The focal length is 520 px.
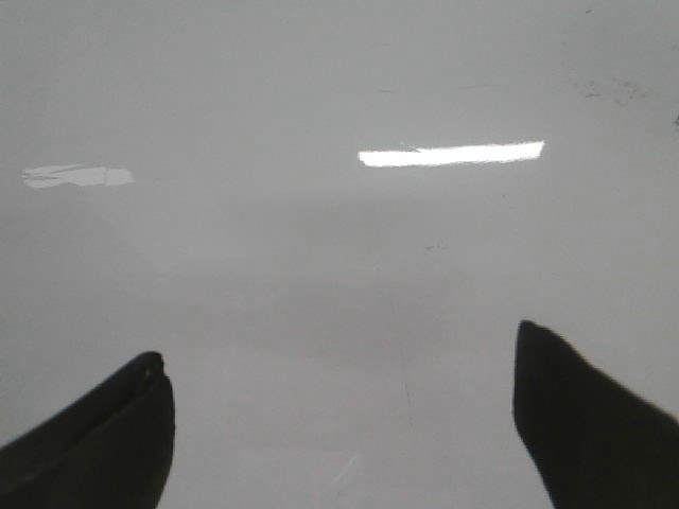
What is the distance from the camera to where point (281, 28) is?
0.336 metres

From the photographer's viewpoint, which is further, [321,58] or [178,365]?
[178,365]

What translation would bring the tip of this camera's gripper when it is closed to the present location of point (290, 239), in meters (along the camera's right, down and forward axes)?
(-0.034, -0.034, 0.233)

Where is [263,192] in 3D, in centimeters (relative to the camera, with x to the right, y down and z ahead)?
(-4.8, -3.3, 34.8)

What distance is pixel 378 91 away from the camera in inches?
13.09

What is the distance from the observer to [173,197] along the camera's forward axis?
0.356 m

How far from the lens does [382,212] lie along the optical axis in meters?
0.339

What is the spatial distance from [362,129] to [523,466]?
245mm

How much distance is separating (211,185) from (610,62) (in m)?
0.260

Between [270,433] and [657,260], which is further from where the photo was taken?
[270,433]

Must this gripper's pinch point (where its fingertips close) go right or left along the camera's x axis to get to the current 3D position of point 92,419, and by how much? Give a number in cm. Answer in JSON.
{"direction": "left", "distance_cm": 4.2}

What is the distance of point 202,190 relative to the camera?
0.353 meters

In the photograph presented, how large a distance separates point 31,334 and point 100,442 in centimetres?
35.1

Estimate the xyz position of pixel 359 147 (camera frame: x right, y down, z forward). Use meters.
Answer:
(0.015, -0.061, 0.337)

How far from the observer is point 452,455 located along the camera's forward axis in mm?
353

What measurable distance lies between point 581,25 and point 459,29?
0.234ft

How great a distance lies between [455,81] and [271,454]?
0.921 feet

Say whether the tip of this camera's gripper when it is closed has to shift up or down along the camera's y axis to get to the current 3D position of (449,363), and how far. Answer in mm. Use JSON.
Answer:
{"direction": "down", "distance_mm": 48}

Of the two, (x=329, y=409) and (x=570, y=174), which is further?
(x=329, y=409)

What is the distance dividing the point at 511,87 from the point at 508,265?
0.111 meters

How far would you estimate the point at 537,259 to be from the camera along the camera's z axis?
13.03 inches

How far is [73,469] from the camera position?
0.077 metres

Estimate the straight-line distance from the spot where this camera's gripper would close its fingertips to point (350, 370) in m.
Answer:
0.244

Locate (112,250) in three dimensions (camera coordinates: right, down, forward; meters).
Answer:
(-0.156, 0.006, 0.367)

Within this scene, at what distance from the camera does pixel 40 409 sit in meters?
0.389
